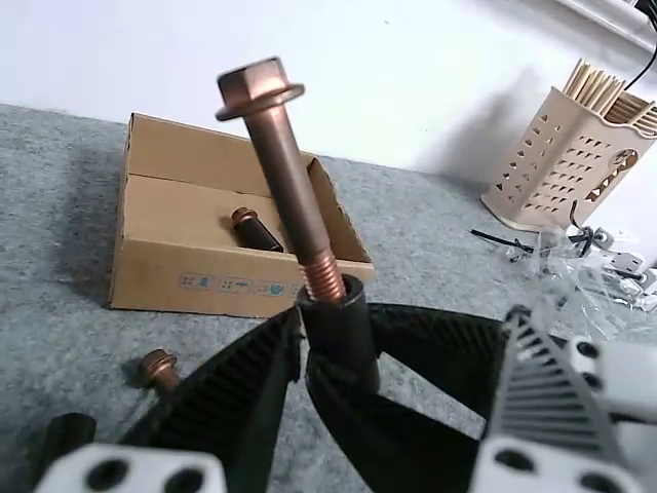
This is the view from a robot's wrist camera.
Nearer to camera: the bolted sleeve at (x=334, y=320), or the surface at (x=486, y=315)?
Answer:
The bolted sleeve at (x=334, y=320).
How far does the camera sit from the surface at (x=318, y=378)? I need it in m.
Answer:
Approximately 0.115 meters.
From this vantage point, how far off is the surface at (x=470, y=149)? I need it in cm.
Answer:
Approximately 62.4 centimeters.
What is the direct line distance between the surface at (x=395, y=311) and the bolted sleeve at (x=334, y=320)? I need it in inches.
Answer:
Approximately 1.5 inches.
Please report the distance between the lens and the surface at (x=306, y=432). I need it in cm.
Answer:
Approximately 24.0 centimeters.
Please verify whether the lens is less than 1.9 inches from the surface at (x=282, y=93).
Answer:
Nope.
